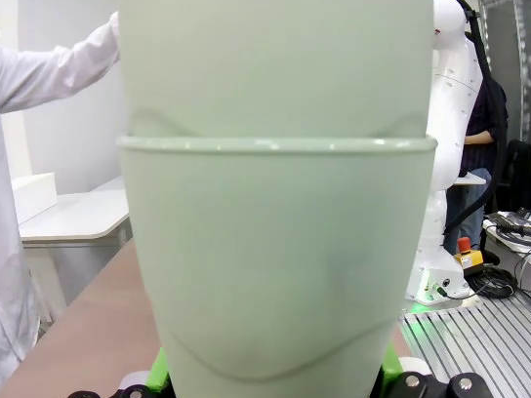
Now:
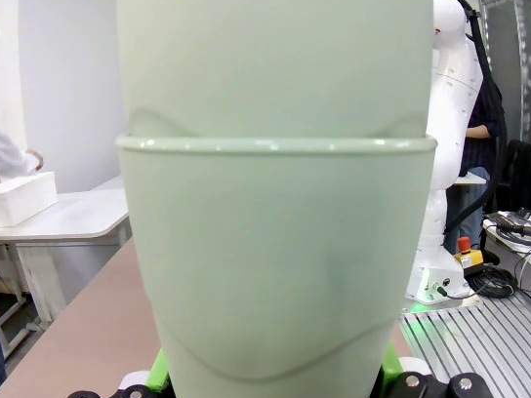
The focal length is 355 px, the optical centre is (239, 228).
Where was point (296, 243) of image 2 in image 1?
[297, 246]
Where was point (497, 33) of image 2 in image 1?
[496, 33]
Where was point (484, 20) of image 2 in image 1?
[484, 21]
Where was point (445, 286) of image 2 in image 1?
[445, 286]
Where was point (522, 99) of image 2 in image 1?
[522, 99]
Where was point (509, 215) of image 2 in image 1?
[508, 215]
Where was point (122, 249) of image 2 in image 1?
[122, 250]
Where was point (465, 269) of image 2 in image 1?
[465, 270]
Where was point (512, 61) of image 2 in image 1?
[512, 61]
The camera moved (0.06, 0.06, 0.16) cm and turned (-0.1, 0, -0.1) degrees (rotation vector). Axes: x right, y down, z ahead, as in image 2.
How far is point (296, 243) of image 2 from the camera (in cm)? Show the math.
In image 1: (297, 246)
Lens distortion: small
With the camera's turn undone = (297, 246) rotated by (0.1, 0, 0.1) degrees = (297, 245)
Parallax in y = 245 - 243 = 2 px, too small to triangulate
Depth by eye: about 6.4 cm
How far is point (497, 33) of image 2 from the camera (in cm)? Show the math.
In image 1: (496, 33)
Lens distortion: too large to triangulate
Depth by eye: about 280.4 cm
